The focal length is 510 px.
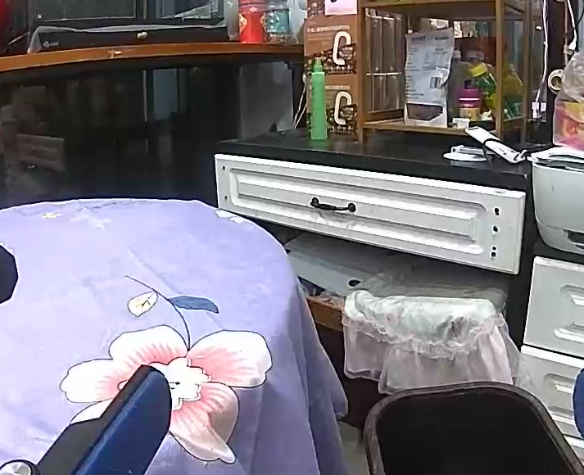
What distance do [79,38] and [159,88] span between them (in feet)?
3.155

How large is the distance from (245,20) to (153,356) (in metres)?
1.147

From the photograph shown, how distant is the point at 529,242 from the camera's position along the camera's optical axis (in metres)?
0.795

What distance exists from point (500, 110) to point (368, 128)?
13.04 inches

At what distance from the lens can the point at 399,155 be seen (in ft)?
3.141

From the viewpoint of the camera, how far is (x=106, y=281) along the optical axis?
20.54 inches

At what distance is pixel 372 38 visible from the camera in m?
1.206

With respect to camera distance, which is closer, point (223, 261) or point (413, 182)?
point (223, 261)

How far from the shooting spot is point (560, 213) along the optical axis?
0.710m

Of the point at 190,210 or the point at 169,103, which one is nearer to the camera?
the point at 190,210

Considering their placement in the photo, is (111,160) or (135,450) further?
(111,160)

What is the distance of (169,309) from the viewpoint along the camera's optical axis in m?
0.453

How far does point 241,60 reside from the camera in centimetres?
146.1

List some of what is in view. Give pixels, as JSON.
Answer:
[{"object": "desk", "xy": [175, 433]}]

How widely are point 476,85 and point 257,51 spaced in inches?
23.69

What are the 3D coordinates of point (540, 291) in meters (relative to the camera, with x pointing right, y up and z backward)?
(0.426, -0.097, -0.791)

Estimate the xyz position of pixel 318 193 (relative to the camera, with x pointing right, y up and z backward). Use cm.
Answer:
(5.5, 9.3, -106.8)

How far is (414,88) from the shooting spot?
1.096 m
